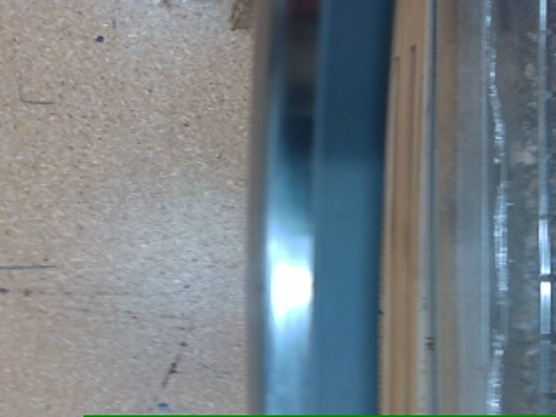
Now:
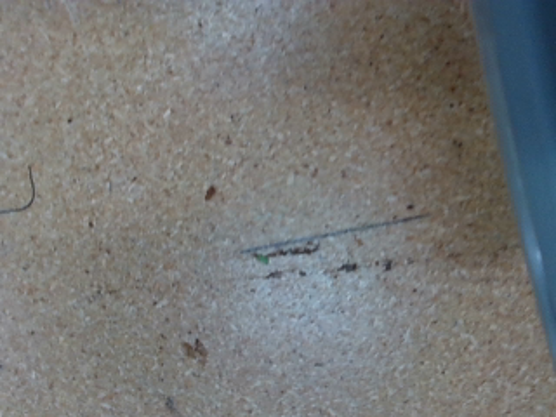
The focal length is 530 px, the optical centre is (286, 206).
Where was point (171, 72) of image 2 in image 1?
out of view
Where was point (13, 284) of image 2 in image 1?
out of view
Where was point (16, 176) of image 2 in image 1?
out of view
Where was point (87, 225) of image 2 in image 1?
out of view
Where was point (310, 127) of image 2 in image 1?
out of view
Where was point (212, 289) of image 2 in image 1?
out of view
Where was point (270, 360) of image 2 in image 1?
out of view
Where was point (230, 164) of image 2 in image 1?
out of view
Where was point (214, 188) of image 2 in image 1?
out of view
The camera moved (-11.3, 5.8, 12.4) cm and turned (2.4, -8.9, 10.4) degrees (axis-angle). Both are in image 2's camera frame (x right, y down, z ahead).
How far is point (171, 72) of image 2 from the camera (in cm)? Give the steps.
Same point in image 1: out of view, so can't triangulate
Depth by eye ≈ 17.4 cm
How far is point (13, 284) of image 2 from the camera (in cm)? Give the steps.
Same point in image 1: out of view, so can't triangulate
Depth by eye ≈ 18.0 cm
